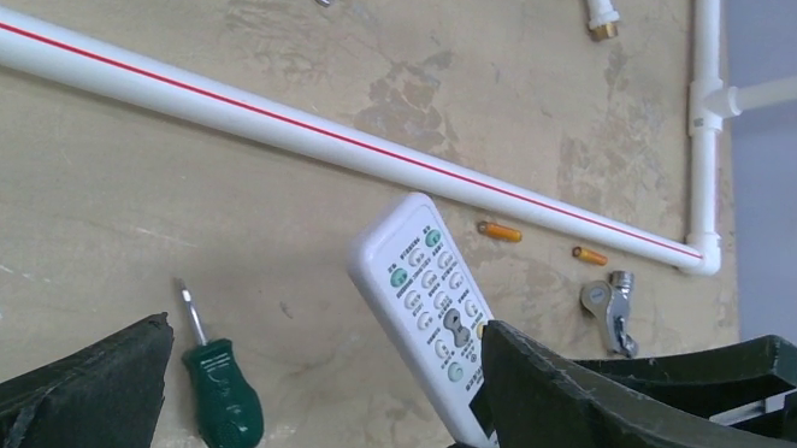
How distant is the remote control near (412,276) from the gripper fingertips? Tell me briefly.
Roughly 0.065 meters.
